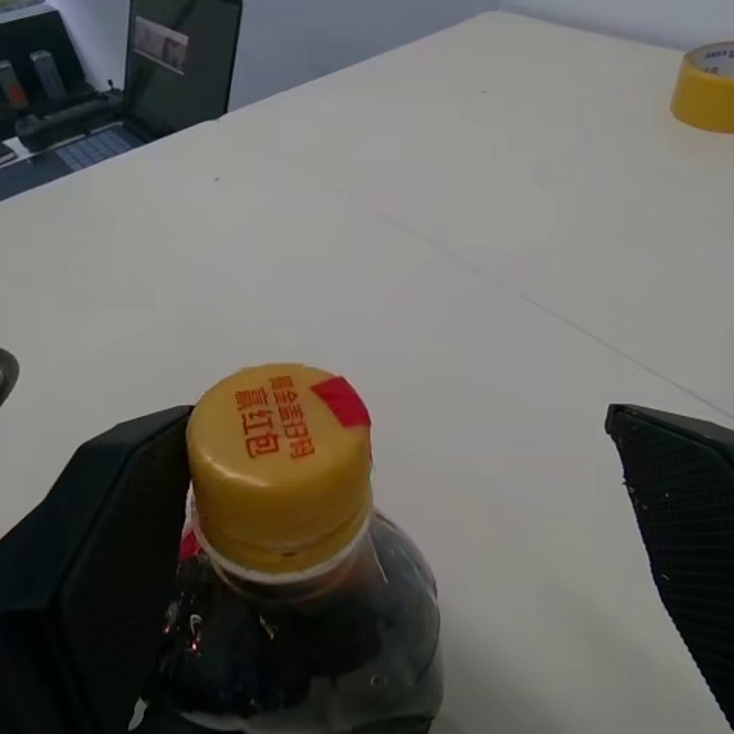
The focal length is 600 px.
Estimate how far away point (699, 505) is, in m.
0.077
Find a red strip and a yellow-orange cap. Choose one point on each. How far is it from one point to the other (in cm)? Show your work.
Red strip: at (340, 396), depth ≈ 9.4 cm
Yellow-orange cap: at (279, 435), depth ≈ 9.1 cm
Gap in the image plane ≈ 1.1 cm
Depth gap = 9.4 - 9.1 = 0.3 cm
Total distance = √(gap in the image plane² + depth gap²) = √(1.1² + 0.3²) = 1.1 cm
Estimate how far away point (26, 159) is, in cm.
90.2
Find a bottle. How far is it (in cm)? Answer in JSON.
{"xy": [302, 620], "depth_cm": 10.0}
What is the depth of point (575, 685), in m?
0.185
